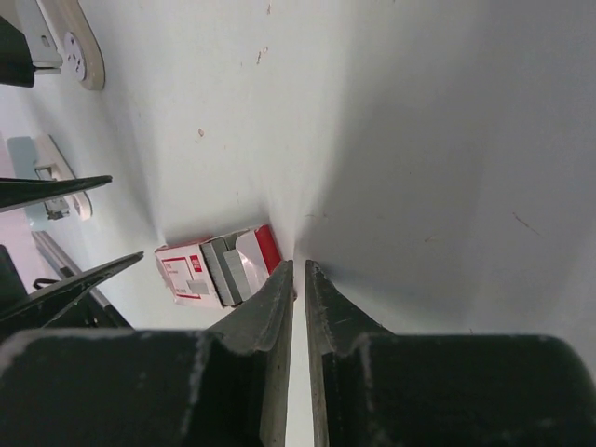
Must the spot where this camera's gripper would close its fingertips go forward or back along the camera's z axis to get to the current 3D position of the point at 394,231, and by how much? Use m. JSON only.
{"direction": "back", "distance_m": 0.031}

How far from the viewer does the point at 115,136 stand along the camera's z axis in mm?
255

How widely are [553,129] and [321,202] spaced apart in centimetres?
7.6

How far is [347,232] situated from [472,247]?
0.044 m

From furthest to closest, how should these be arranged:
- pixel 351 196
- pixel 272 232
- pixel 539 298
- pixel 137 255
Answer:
1. pixel 137 255
2. pixel 272 232
3. pixel 351 196
4. pixel 539 298

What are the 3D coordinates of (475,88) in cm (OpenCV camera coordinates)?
(4.2, -3.4, 8.8)

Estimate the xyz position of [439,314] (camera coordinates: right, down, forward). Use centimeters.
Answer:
(4.4, 2.9, 11.7)

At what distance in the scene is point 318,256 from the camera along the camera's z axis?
14.8cm

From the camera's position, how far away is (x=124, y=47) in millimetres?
203

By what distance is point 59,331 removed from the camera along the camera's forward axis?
34 millimetres

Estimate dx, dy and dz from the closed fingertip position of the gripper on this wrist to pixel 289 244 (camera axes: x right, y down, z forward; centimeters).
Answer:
(-0.5, -0.9, 1.0)

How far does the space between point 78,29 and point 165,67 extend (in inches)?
3.73

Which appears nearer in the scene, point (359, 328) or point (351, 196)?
point (359, 328)

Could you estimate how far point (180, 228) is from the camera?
0.757ft

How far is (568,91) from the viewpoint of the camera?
7.6 cm

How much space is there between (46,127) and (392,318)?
40.9 cm

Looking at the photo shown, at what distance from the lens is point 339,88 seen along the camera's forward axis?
0.115 metres

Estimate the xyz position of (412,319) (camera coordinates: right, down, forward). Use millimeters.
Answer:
(38, 32, 126)

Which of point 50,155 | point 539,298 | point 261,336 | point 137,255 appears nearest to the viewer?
point 261,336

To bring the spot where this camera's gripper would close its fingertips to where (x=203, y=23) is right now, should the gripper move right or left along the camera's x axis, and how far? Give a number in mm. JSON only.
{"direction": "left", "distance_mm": 40}

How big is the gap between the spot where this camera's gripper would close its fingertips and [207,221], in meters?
0.077

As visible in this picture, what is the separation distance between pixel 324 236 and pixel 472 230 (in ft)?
0.186

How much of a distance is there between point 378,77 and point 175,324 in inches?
10.33

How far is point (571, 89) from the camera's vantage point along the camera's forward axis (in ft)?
0.249

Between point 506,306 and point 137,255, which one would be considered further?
point 137,255

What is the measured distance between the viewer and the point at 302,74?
0.124m

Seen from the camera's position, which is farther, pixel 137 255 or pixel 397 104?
pixel 137 255
